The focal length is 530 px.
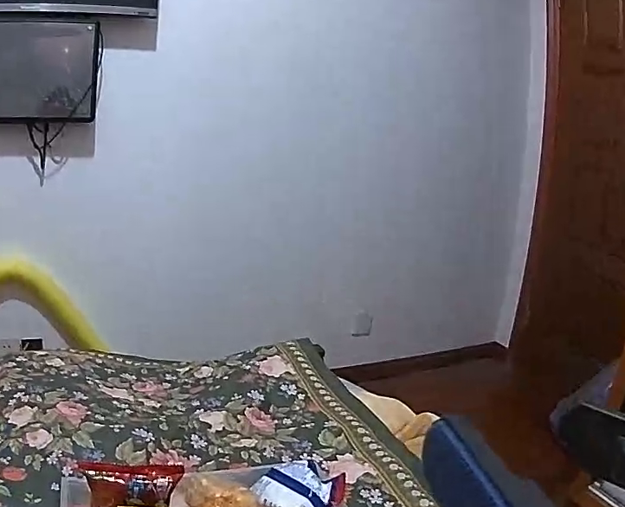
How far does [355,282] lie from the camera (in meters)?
2.001

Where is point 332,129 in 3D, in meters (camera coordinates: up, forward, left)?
(0.423, 1.794, -0.077)

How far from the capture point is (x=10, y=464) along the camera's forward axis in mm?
484

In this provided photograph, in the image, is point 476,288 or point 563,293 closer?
point 563,293

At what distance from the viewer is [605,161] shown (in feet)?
6.389

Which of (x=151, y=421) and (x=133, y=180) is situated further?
(x=133, y=180)

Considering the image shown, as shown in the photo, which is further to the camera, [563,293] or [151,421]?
[563,293]

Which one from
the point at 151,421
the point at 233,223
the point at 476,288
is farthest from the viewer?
the point at 476,288

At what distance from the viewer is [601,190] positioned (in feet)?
6.484

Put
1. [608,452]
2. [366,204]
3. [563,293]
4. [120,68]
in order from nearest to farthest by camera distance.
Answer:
[608,452] → [120,68] → [366,204] → [563,293]

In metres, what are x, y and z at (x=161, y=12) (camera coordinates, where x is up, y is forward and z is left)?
(0.720, 1.416, 0.420)

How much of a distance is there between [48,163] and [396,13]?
132.3cm

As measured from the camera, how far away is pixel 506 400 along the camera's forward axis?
2087 mm

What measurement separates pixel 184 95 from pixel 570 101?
1.642 metres

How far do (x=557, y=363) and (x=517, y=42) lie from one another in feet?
4.667

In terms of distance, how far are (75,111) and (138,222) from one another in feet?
1.301

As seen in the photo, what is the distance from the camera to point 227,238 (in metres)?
1.696

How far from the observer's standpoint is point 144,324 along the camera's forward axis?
162.2 cm

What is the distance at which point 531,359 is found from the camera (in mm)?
2312

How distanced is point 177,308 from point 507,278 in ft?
5.254

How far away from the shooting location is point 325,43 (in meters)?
1.705

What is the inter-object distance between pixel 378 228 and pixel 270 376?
125.0 centimetres

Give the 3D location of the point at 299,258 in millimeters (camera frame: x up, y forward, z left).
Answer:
(-16, 1849, 46)
